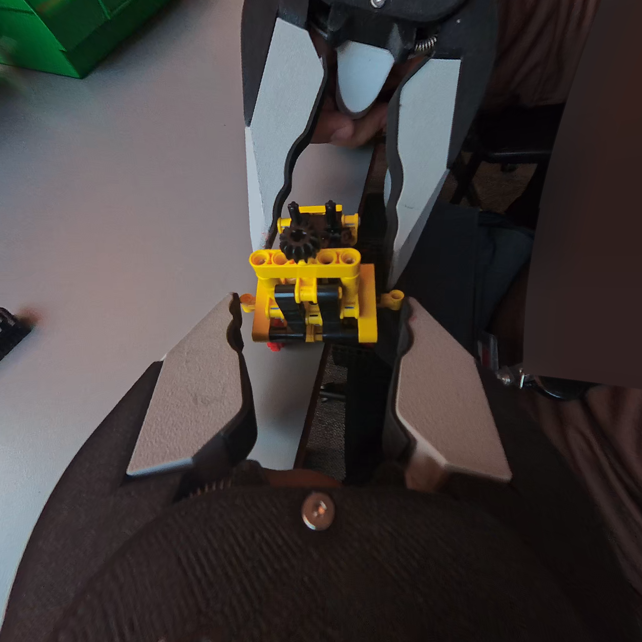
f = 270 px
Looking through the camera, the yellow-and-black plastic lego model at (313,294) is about 10 cm away.
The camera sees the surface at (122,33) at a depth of 29 cm.
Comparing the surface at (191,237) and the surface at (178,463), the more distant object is the surface at (191,237).
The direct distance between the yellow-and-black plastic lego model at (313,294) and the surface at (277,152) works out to 7 cm.
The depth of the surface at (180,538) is 5 cm.
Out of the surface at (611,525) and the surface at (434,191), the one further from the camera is the surface at (611,525).
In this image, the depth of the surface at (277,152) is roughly 12 cm.
